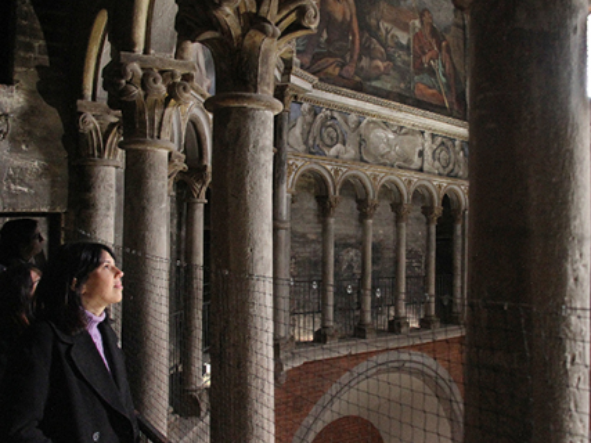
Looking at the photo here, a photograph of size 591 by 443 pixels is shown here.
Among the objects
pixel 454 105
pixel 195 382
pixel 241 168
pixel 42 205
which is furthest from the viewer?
pixel 454 105

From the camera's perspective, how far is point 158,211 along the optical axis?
5480 millimetres

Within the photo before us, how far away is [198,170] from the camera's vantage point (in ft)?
29.6

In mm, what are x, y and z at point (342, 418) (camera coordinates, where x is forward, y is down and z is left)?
(12004, 3929, -941)

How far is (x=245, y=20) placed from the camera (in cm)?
361

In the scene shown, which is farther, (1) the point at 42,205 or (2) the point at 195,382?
(2) the point at 195,382

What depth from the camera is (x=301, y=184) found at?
43.2 ft

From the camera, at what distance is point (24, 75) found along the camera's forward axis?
6661 millimetres

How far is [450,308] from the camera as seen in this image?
1429 centimetres

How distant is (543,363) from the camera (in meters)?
1.88

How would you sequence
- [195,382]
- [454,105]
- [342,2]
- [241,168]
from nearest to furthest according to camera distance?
[241,168] → [195,382] → [342,2] → [454,105]

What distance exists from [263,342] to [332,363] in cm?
724

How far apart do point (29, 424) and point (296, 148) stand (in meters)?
9.05

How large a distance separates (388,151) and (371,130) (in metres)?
0.64

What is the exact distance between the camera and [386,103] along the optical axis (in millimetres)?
12343

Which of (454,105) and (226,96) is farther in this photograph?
(454,105)

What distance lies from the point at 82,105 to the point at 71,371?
5.01m

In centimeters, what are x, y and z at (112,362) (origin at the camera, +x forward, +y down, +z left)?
(250, 57, 74)

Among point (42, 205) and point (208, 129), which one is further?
point (208, 129)

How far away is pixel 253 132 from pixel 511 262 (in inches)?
78.9

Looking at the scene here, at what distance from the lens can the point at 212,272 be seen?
365 cm

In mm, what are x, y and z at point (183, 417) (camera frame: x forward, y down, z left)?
(7714, 2466, 1404)

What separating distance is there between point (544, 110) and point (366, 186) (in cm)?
1028
